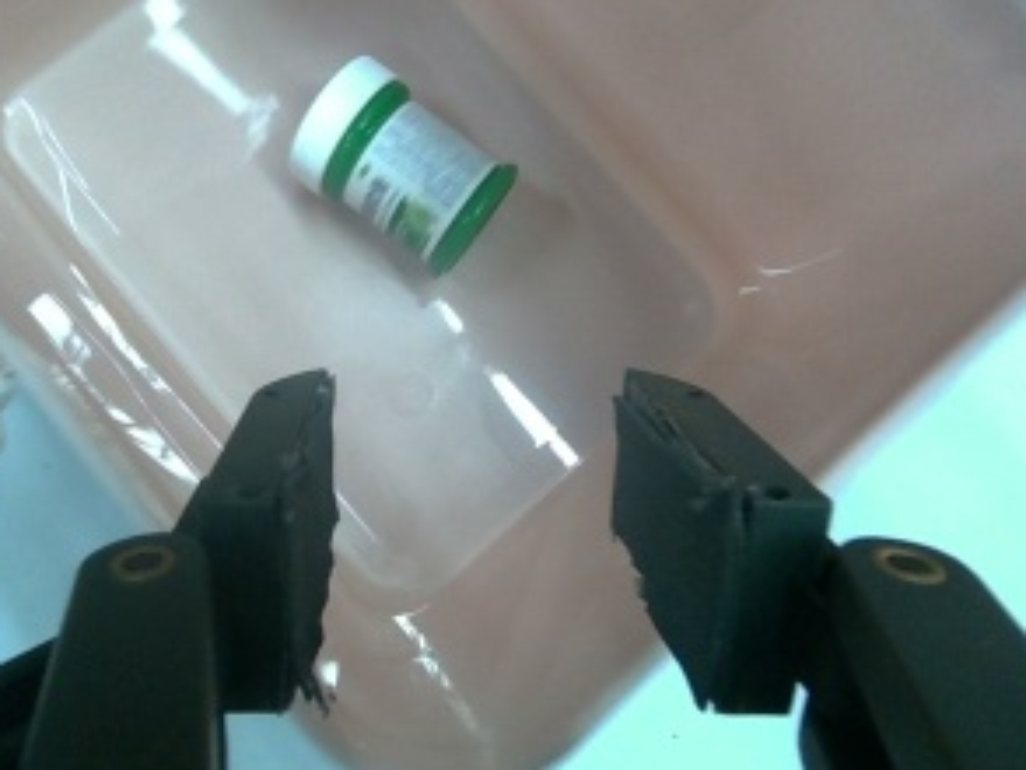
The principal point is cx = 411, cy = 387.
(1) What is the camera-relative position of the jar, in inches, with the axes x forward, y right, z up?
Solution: [8.2, -0.1, 2.4]
